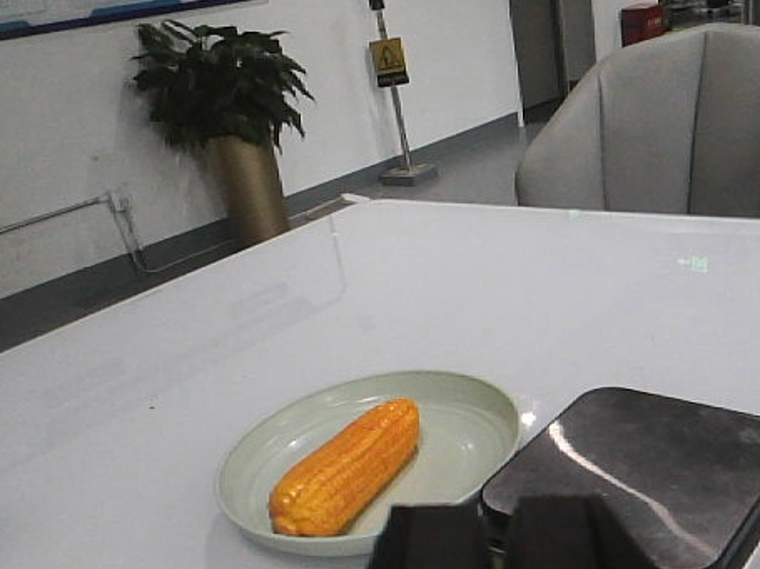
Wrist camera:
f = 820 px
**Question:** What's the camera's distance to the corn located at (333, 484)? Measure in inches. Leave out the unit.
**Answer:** 18.5

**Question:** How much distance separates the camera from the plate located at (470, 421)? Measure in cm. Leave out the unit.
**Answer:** 57.3

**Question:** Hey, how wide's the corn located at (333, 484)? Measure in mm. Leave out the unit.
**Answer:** 43

